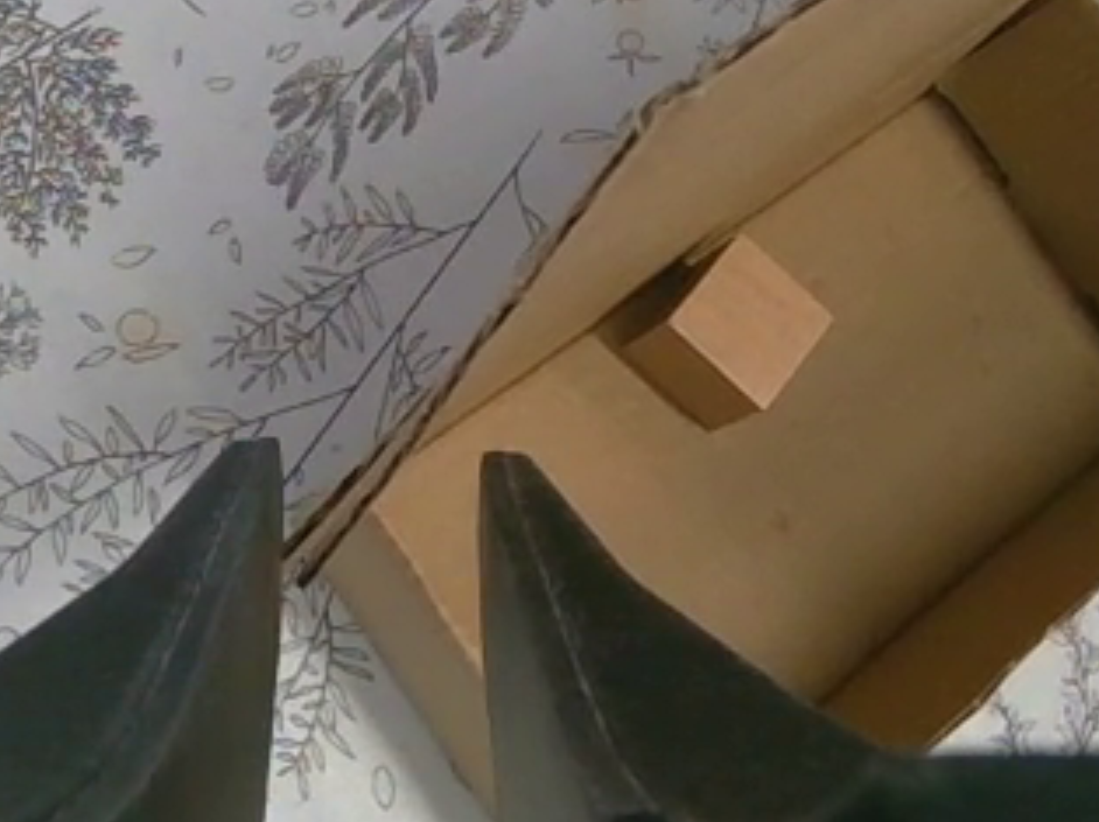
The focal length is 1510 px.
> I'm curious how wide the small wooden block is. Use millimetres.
Around 33 mm
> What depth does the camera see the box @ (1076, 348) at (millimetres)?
Around 327 mm
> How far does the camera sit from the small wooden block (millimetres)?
Around 280 mm
